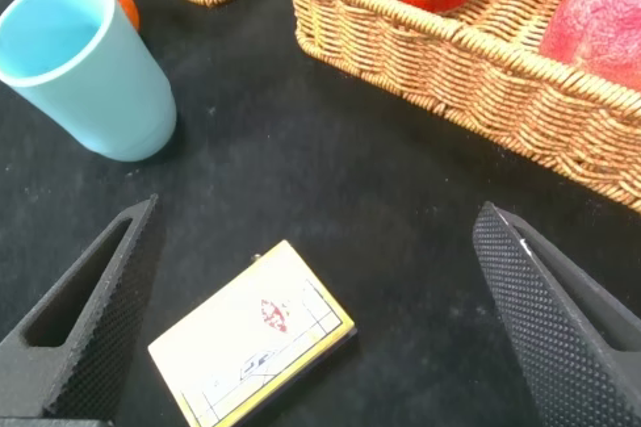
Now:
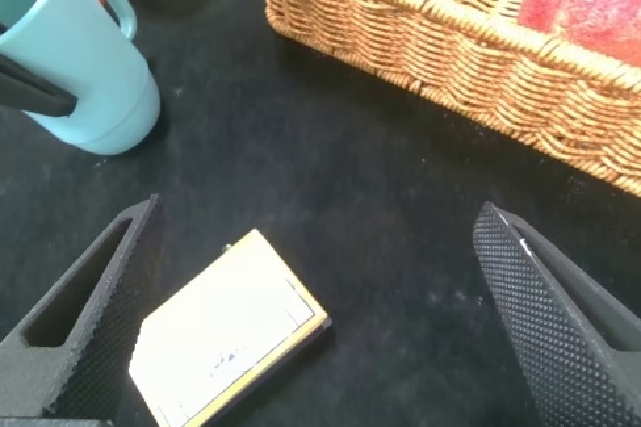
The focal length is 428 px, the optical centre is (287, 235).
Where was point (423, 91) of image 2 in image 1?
[447, 113]
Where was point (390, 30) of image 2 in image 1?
[419, 56]
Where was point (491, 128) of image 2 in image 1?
[513, 150]
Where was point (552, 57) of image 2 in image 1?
[576, 87]
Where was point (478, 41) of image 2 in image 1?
[505, 70]
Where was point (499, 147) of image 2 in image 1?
[520, 169]
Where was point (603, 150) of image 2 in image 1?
[621, 175]
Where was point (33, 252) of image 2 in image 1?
[67, 256]
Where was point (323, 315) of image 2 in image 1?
[350, 324]
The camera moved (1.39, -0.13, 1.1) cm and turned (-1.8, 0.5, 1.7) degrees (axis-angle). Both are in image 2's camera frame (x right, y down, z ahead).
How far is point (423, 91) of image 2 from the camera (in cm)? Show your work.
Same point in image 1: (447, 113)
Lens distortion: small
With the camera's turn undone = (447, 113) rotated by (1.8, -0.5, -1.7) degrees = (440, 94)
Shift in x = 440 - 423 = 17 px
Pixels from centre = 440 - 287 = 153 px
Depth = (focal length · move right - pixels from centre · move ahead) / shift = (428 · 1.39 - 153 · 1.1) / 17 = (594.92 - 168.3) / 17 = 426.62 / 17 = 25.1 cm
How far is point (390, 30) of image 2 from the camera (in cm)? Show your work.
Same point in image 1: (419, 56)
Lens distortion: small
With the camera's turn undone = (419, 56) rotated by (1.8, -0.5, -1.7) degrees = (411, 37)
Shift in x = 411 - 390 = 21 px
Pixels from centre = 411 - 287 = 124 px
Depth = (focal length · move right - pixels from centre · move ahead) / shift = (428 · 1.39 - 124 · 1.1) / 21 = (594.92 - 136.4) / 21 = 458.52 / 21 = 21.8 cm
